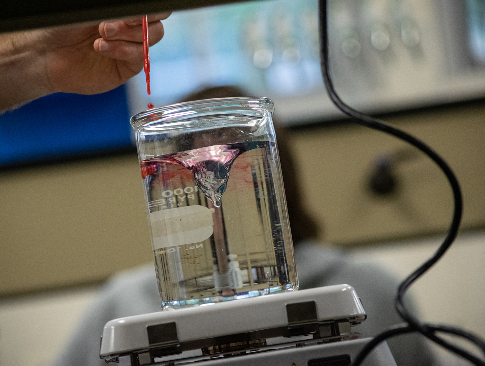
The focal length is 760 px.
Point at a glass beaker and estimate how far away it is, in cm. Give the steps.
Location: (214, 201)
Edges: (198, 101), (231, 298)
Size in the image = sqrt((231 - 198)^2 + (298 - 101)^2) = 200 px
Physical size ≈ 14.4 cm
Distance from the camera = focal length * physical size / size in the image = 760 * 14.4 / 200 = 54.7 cm
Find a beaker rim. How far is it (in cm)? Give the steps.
Location: (203, 109)
Edges: (130, 118), (273, 102)
Size in the image = sqrt((273 - 130)^2 + (118 - 102)^2) = 144 px
Physical size ≈ 10.9 cm
Distance from the camera = focal length * physical size / size in the image = 760 * 10.9 / 144 = 57.5 cm
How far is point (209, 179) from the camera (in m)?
0.542
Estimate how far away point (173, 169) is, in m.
0.544
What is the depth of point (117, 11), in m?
0.472
